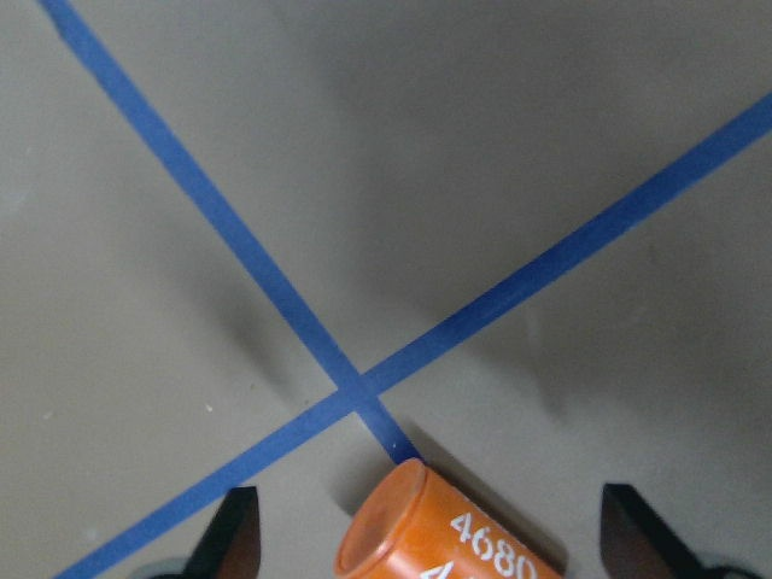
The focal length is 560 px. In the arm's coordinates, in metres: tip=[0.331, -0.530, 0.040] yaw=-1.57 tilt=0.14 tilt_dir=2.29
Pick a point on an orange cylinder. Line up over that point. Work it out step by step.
Orange cylinder: at (440, 536)
Going straight down, the gripper lands at: (435, 430)
Error right in the image ~ 0.003 m
Error up in the image ~ -0.018 m
Image right, in the arm's axes = (cos(yaw), sin(yaw)) = (cos(-1.57), sin(-1.57)) = (0.001, -1.000)
Image up, in the arm's axes = (-sin(yaw), cos(yaw)) = (1.000, 0.001)
Move = error right * image right + error up * image up = 0.003 * (0.001, -1.000) + (-0.018) * (1.000, 0.001) = (-0.018, -0.003) m
New position = tip + move = (0.331, -0.530) + (-0.018, -0.003) = (0.313, -0.533) m
Length of the move = sqrt((-0.018)**2 + (-0.003)**2) = 0.018 m
Lined up before moving (within 0.02 m)? 0.018 < 0.02, so yes
